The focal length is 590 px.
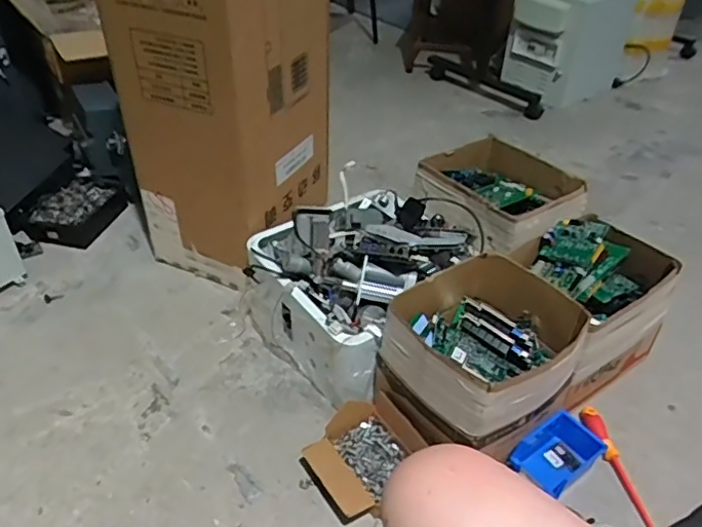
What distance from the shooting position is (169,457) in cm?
108.7

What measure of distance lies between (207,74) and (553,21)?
1.22 metres

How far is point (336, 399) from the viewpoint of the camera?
116.1cm

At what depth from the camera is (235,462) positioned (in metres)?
1.08

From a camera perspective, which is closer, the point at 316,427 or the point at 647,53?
the point at 316,427

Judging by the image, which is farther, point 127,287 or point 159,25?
point 127,287

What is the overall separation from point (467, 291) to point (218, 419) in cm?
53.8

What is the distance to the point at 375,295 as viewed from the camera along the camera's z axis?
3.561 feet

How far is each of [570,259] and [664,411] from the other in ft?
1.19

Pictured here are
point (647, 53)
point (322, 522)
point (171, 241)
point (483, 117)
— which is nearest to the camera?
point (322, 522)

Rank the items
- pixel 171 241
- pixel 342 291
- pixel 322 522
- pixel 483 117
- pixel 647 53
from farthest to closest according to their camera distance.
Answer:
pixel 647 53
pixel 483 117
pixel 171 241
pixel 342 291
pixel 322 522

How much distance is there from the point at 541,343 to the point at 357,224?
413mm

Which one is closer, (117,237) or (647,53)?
(117,237)

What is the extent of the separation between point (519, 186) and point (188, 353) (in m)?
0.81

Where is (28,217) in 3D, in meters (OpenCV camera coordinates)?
(-0.806, -0.115, 1.480)

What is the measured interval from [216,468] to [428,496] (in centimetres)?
67.2

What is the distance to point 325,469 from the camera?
1017 mm

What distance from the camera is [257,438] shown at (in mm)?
1118

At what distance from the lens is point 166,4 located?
101.8 cm

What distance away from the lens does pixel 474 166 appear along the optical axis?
1363 millimetres

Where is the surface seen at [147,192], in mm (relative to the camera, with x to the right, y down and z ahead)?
(-454, -158, 1319)

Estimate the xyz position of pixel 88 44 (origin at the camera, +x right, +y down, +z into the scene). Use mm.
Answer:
(-670, -558, 1518)

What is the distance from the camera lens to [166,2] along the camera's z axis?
39.95 inches
